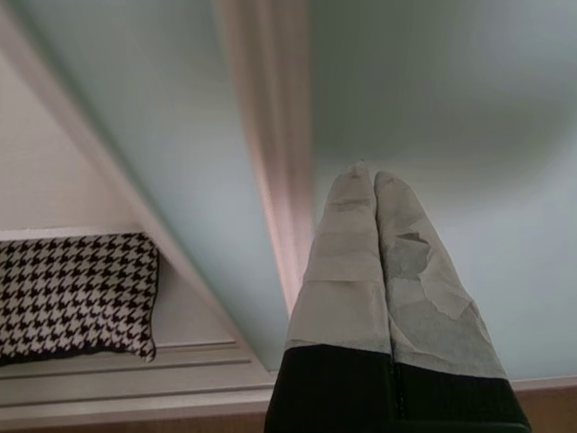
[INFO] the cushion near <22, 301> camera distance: 28 inches
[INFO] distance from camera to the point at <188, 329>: 32 inches
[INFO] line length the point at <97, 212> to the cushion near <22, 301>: 16 inches
